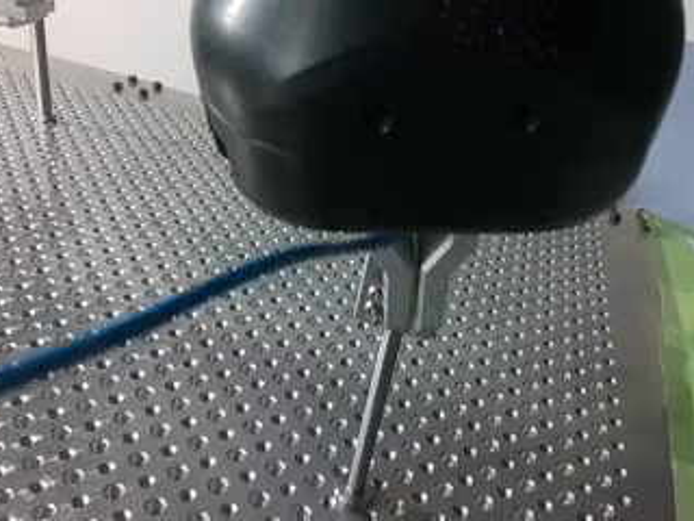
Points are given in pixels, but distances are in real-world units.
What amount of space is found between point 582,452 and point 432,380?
9.1cm

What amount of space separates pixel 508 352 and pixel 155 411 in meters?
0.219

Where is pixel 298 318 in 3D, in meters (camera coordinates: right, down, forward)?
(-0.031, 0.037, 0.419)

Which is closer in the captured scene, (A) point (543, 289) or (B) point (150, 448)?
(B) point (150, 448)

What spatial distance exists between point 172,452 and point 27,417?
0.072 meters

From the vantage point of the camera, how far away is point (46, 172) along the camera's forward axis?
53.3cm

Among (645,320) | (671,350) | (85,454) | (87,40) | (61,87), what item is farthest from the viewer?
(87,40)

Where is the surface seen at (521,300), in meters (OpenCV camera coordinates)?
(0.128, 0.029, 0.480)

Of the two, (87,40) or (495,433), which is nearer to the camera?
(495,433)

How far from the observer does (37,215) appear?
0.475m

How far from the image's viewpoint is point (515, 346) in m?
0.429

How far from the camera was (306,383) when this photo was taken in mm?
368

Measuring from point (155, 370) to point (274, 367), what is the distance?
0.065m

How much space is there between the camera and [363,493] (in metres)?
0.303

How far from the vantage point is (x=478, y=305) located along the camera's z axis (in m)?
0.465

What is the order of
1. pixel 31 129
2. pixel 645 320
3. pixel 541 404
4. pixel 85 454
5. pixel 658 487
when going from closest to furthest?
pixel 85 454, pixel 658 487, pixel 541 404, pixel 645 320, pixel 31 129

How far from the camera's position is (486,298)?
1.557 ft

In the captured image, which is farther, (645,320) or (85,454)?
(645,320)

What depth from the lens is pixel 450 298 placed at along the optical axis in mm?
468

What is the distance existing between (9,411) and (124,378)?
55mm

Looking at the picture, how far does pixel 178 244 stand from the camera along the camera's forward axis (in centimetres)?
47.4

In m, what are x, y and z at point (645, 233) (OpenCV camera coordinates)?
(0.284, -0.026, 0.624)

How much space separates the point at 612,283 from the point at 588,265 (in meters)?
0.028
